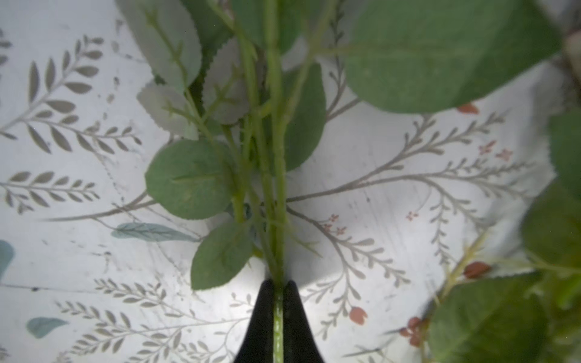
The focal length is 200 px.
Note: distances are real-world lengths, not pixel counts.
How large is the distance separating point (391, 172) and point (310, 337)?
64 millimetres

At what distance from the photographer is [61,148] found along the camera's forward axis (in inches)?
3.30

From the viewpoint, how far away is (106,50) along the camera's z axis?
7.5 cm

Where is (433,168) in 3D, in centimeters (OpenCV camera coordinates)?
(6.3, -0.3, 8.2)

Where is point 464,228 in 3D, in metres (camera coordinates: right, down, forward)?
(0.080, 0.021, 0.088)

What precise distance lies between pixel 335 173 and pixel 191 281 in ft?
0.265

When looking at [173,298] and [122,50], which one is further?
[173,298]

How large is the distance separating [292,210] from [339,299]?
1.93 inches

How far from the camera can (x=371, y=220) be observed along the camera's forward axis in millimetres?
88

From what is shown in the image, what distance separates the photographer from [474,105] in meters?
0.076

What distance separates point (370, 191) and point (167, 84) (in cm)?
8.9

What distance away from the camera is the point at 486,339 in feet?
0.258

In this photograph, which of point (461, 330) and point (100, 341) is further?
point (100, 341)

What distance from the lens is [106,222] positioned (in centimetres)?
9.1

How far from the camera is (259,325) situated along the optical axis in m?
0.067

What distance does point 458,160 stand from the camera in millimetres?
82
